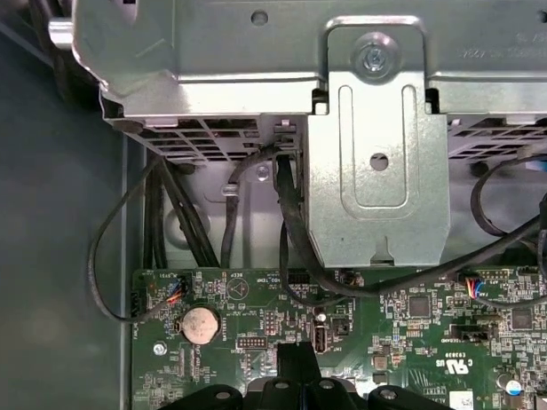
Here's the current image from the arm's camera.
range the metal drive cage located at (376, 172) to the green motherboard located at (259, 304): 11.2 centimetres
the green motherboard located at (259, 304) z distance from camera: 19.8 centimetres
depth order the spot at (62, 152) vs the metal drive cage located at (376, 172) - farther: The spot at (62, 152)
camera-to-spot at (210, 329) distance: 19.1 centimetres
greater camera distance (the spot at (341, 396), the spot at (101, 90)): The spot at (101, 90)
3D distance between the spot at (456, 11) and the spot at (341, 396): 13.2 centimetres
